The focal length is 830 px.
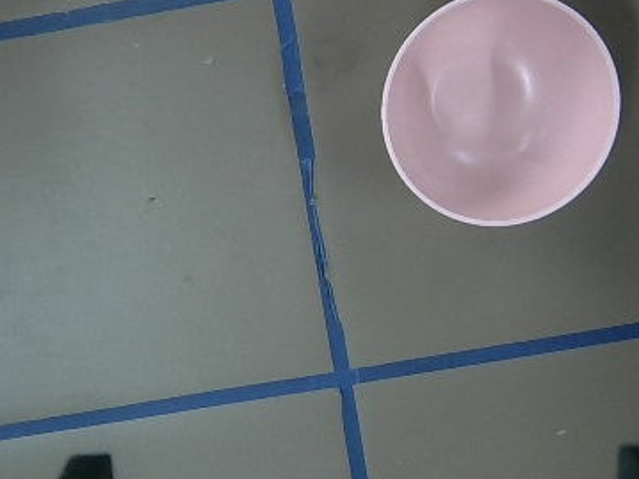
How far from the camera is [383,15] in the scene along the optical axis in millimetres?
451

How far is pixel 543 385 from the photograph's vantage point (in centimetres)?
51.4

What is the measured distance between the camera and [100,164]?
18.47 inches

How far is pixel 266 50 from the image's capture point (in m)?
0.454

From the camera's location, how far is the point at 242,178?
47.4cm

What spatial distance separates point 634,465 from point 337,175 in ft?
1.124

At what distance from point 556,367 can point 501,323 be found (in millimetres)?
45

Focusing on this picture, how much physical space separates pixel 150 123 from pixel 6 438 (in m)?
0.218

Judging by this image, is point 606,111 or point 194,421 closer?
point 606,111

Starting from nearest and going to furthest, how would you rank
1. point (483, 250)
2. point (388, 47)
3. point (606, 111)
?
point (606, 111), point (388, 47), point (483, 250)

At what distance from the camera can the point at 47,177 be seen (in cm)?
47.0

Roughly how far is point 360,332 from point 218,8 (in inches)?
8.15

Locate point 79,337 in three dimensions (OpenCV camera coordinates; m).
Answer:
(-0.144, 0.058, 0.498)

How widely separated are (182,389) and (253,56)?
206 mm

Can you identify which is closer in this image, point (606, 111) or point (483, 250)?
point (606, 111)

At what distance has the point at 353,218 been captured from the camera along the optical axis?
19.00 inches

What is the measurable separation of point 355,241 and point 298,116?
0.081 meters

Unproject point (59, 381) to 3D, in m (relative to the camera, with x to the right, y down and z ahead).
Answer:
(-0.158, 0.086, 0.506)

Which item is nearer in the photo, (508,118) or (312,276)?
(508,118)

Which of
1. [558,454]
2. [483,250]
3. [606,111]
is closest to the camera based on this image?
[606,111]

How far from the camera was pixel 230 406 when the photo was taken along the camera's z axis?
513 millimetres

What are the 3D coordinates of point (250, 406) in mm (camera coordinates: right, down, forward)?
(-43, 102, 513)

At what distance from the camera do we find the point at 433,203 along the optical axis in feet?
1.400
